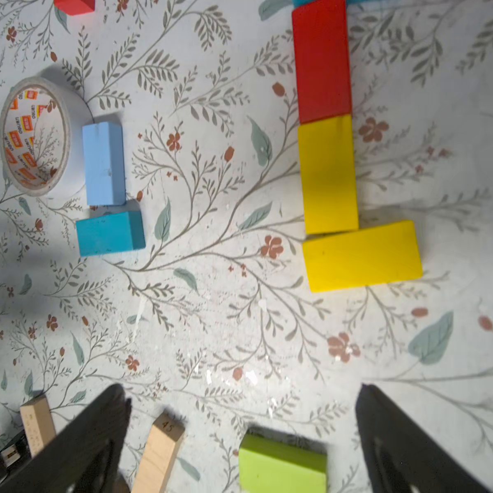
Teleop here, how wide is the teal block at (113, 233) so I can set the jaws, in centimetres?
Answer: About 2.9 centimetres, judging by the image.
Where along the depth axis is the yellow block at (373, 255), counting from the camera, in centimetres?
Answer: Somewhere near 15.5 centimetres.
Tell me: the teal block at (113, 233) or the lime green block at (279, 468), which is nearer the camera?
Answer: Closer: the lime green block
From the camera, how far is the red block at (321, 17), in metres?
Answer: Around 0.154 metres.
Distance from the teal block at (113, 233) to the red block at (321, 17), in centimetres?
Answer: Straight line: 19.8 centimetres.
